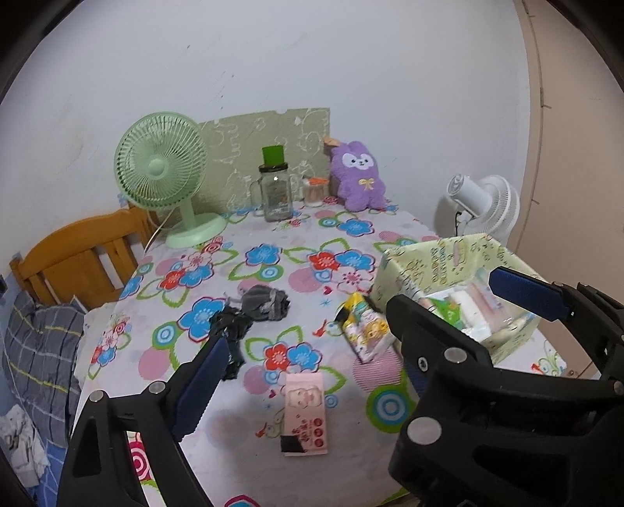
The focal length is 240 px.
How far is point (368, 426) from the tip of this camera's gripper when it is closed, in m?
0.141

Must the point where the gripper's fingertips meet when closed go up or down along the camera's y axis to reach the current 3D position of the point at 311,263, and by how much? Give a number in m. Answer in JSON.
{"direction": "up", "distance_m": 0.051}

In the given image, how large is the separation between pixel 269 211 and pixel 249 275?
0.223m

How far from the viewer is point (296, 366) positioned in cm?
25.8

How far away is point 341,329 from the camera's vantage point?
30.0 cm

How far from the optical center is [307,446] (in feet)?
0.583

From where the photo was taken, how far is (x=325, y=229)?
53.0cm

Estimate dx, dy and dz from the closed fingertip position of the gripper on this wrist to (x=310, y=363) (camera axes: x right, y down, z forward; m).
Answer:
(-0.004, 0.069, 0.130)

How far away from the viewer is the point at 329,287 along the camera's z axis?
36.9cm

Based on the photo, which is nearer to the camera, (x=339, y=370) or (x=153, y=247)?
(x=339, y=370)

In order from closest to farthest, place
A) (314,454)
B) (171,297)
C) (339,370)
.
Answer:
(314,454), (339,370), (171,297)

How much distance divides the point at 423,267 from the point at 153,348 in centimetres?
38.7

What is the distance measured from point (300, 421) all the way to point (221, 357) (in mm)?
141

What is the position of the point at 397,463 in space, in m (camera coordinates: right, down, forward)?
(0.018, 0.042, 0.038)

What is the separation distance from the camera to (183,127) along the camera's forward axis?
1.131 ft

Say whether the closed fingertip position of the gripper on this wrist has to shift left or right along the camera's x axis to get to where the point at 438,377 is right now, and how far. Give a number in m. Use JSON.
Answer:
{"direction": "right", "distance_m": 0.034}

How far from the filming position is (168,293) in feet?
1.225

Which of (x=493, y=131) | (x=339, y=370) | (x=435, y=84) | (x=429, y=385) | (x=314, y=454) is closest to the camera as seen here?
(x=429, y=385)

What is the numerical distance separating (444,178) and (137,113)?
3.462ft

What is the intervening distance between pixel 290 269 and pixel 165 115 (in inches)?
15.38

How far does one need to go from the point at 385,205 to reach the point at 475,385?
0.631 metres

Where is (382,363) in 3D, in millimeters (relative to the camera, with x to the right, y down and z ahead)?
(77, 104, 253)

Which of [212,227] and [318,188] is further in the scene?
[318,188]

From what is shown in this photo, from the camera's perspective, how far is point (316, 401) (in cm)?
21.2

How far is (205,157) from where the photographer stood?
40.8 cm

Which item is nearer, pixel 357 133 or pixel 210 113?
pixel 210 113

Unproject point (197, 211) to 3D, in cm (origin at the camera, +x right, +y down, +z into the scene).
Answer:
(-35.0, -18.2, 64.4)
